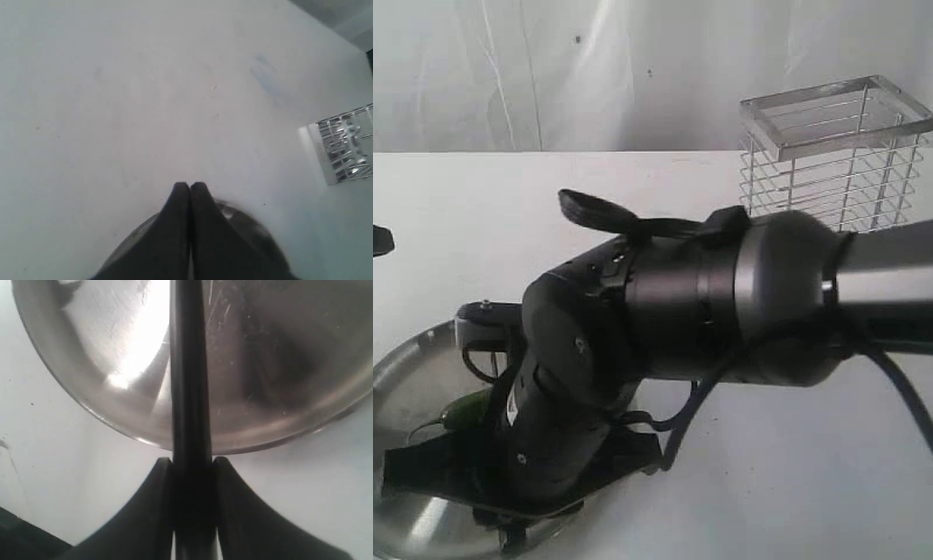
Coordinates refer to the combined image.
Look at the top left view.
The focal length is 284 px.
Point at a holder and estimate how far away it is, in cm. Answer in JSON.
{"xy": [344, 146], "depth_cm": 49.6}
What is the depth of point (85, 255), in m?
0.207
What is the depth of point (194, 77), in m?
0.335
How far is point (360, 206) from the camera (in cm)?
50.8
